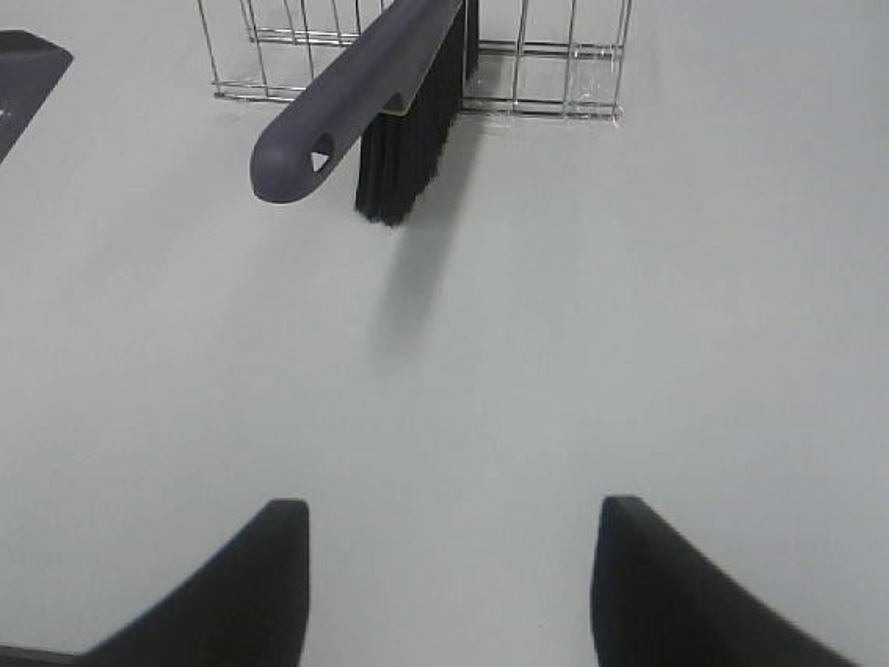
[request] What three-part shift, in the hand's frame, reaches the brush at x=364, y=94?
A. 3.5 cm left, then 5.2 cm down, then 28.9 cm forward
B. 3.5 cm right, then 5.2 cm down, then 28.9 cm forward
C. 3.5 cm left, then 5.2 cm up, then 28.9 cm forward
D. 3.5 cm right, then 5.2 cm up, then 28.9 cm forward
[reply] C. 3.5 cm left, then 5.2 cm up, then 28.9 cm forward
